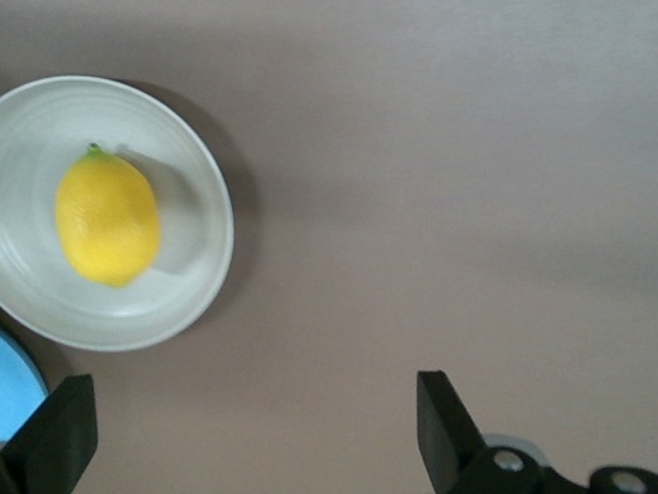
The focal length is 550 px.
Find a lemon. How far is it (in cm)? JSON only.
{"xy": [106, 210], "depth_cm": 32.3}
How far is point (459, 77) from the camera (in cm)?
35.2
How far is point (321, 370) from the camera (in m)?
0.414
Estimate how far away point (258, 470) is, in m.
0.442
